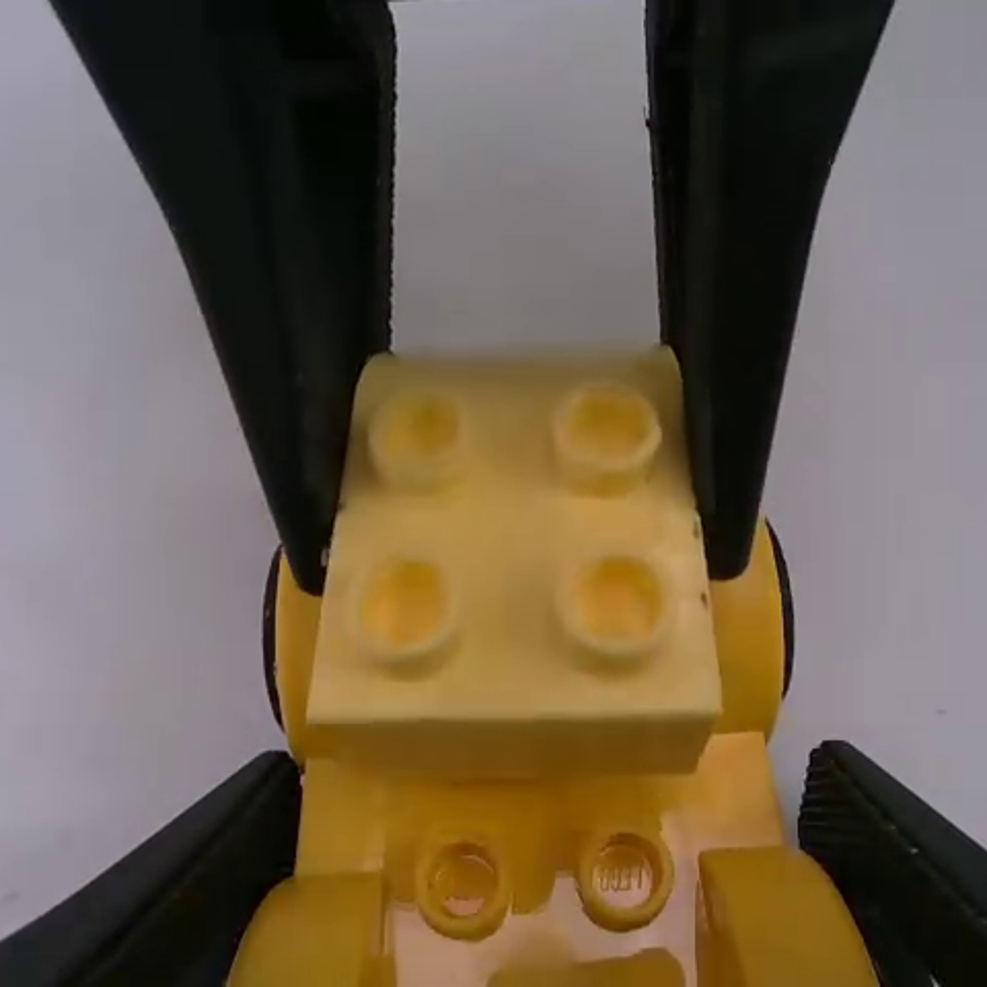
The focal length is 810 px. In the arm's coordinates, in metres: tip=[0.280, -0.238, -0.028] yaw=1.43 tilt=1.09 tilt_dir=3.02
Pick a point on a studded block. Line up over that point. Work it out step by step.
Studded block: pixel (513, 617)
Going straight down, the gripper lands at: (556, 792)
Offset right in the picture: about -0.003 m
Offset up in the picture: about 0.005 m
Picture right, in the arm's axes = (cos(yaw), sin(yaw)) = (cos(1.43), sin(1.43)) = (0.140, 0.990)
Picture up, in the arm's axes = (-sin(yaw), cos(yaw)) = (-0.990, 0.140)
Move = offset right * picture right + offset up * picture up = -0.003 * (0.140, 0.990) + 0.005 * (-0.990, 0.140) = (-0.005, -0.002) m
New position = tip + move = (0.280, -0.238) + (-0.005, -0.002) = (0.275, -0.240) m
Distance to move = sqrt((-0.005)^2 + (-0.002)^2) = 0.005 m
Lined up to begin with (within 0.02 m)? 0.005 < 0.02, so yes
